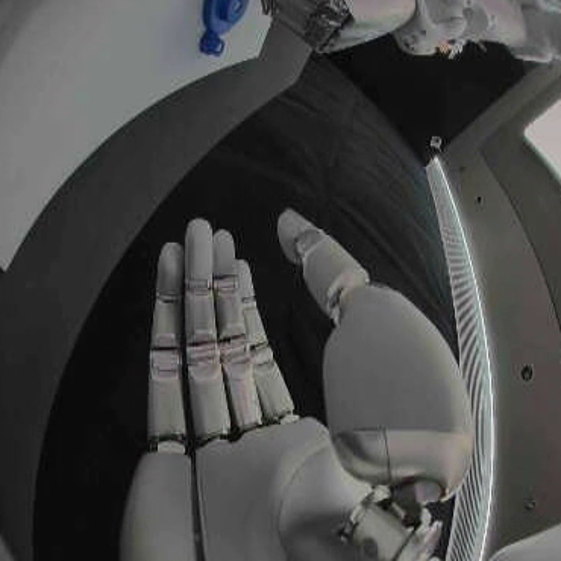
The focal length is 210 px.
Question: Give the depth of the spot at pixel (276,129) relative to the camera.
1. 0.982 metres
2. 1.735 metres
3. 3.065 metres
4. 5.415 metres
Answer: 1. 0.982 metres

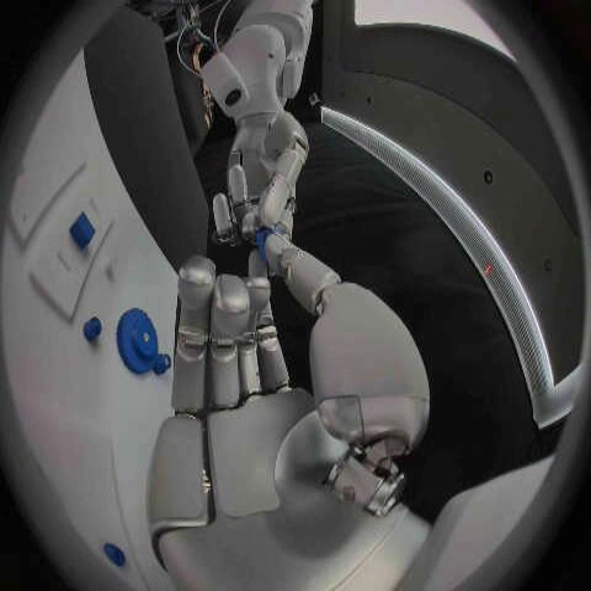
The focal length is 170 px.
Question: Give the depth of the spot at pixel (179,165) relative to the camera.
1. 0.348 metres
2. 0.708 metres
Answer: 1. 0.348 metres

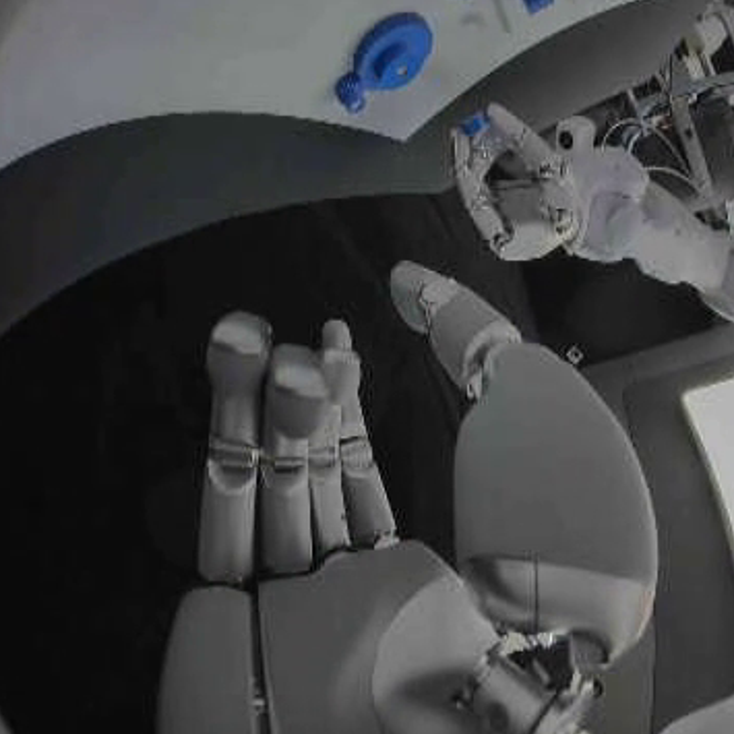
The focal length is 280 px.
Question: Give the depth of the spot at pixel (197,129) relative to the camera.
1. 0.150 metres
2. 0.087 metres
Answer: 1. 0.150 metres

